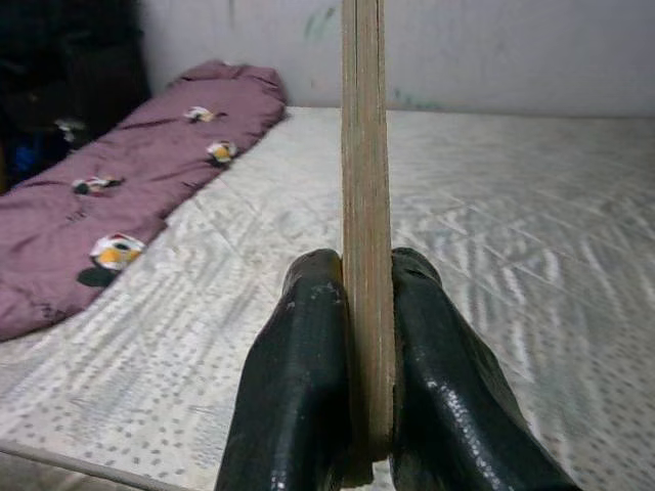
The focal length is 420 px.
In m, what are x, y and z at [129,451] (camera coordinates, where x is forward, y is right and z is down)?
(0.454, -0.219, 0.227)

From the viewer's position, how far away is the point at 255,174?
40.66 inches

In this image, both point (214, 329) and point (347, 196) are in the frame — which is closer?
point (347, 196)

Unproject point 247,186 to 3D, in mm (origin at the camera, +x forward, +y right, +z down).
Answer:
(980, -194, -136)

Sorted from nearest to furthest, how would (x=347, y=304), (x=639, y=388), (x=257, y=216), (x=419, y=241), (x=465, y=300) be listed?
(x=347, y=304)
(x=639, y=388)
(x=465, y=300)
(x=419, y=241)
(x=257, y=216)

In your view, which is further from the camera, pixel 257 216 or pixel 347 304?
pixel 257 216

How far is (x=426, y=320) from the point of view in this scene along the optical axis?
6.6 centimetres

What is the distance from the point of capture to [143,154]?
1096 mm

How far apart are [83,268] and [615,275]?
883 mm

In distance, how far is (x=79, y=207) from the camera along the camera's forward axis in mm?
864

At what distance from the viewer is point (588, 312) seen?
0.601 m

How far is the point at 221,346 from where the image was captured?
22.48 inches

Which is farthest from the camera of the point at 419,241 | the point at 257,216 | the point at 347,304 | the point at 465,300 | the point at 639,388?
the point at 257,216

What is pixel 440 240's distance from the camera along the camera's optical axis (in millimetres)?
760

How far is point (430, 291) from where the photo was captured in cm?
7.3

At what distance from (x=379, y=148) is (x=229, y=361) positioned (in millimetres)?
517

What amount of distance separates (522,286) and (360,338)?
65.4 cm

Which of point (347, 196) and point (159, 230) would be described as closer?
point (347, 196)

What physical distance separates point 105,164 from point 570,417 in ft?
3.641

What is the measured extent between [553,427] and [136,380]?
501mm

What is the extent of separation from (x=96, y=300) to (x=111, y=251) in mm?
107

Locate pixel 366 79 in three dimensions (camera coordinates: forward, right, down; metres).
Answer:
(0.087, 0.008, -0.035)

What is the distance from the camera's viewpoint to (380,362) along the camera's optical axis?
0.066 metres
